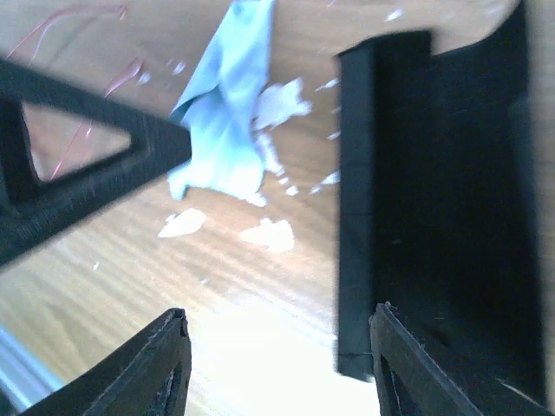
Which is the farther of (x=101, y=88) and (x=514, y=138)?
(x=101, y=88)

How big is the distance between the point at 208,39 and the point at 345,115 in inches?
5.41

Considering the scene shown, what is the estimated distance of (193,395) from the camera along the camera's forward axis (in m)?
0.214

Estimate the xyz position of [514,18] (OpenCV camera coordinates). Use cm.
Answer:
(12.2, -9.8, 17.3)

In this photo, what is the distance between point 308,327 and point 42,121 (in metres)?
0.298

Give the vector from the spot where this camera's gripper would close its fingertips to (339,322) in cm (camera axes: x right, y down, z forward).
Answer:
(2.9, 2.1, 6.6)

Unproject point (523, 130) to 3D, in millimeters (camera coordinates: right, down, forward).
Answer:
(120, -39, 165)

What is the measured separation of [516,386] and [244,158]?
0.609 feet

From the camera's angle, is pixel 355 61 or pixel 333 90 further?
pixel 333 90

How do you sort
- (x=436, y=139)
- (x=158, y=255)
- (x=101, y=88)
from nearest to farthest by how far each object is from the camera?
(x=436, y=139) → (x=158, y=255) → (x=101, y=88)

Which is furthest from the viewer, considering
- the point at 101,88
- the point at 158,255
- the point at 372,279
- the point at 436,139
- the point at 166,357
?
the point at 101,88

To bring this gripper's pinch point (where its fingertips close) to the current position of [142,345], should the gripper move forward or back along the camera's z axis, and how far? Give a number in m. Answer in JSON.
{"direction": "back", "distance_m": 0.026}

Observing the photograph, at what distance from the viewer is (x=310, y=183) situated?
0.667 ft

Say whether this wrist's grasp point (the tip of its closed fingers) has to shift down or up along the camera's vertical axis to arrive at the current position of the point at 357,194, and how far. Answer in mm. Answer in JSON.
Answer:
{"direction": "up", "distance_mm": 40}

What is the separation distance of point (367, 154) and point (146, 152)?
100 mm

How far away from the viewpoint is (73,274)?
0.267 meters

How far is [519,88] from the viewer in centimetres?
16.8

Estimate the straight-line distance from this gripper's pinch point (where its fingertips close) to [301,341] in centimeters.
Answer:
10.7

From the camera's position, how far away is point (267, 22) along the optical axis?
0.715ft

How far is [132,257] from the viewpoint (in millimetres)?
247

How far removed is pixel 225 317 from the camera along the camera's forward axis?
8.38 inches

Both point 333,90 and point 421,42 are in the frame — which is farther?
point 333,90

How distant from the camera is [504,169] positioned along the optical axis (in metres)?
0.166

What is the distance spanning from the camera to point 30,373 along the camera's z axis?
0.271m

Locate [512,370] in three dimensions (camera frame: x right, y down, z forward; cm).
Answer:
(10.8, 7.4, 15.5)

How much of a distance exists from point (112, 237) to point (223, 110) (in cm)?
12.9

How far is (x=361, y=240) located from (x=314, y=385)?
90 mm
